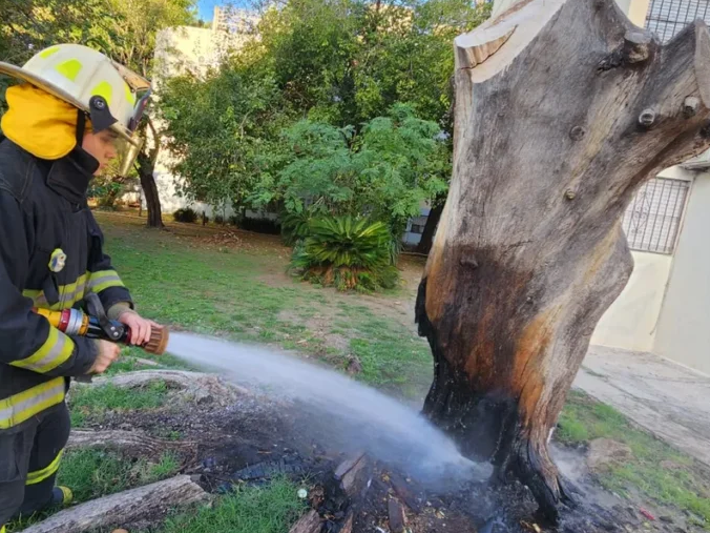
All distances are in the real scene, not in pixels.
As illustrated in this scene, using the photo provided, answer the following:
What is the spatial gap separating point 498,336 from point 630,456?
199cm

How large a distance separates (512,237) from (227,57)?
12689 mm

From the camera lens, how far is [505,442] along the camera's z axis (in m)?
2.56

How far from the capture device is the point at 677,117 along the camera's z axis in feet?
6.17

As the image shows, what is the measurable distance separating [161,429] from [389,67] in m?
11.2

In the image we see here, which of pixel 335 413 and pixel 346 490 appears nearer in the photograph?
pixel 346 490

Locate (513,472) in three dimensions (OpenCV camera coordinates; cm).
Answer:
(84, 112, 259)

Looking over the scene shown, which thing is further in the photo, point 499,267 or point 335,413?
point 335,413

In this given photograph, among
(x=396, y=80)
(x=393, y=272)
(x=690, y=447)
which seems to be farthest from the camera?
(x=396, y=80)

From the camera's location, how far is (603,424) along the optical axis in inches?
161

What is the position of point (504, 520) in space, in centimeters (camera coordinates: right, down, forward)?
(76, 132, 246)

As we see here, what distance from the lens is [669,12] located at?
679 centimetres

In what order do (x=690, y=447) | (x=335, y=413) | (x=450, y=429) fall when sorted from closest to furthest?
(x=450, y=429) < (x=335, y=413) < (x=690, y=447)

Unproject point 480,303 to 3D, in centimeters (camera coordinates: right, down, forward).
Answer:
(62, 19, 238)

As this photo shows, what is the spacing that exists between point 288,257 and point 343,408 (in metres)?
8.99

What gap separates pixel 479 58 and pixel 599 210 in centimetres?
88

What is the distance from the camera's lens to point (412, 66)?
11.8m

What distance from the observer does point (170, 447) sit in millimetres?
2583

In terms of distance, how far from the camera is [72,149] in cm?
140

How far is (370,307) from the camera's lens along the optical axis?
7448mm

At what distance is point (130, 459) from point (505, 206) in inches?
94.3

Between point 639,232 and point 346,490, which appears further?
point 639,232

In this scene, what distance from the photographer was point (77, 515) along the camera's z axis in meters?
1.86
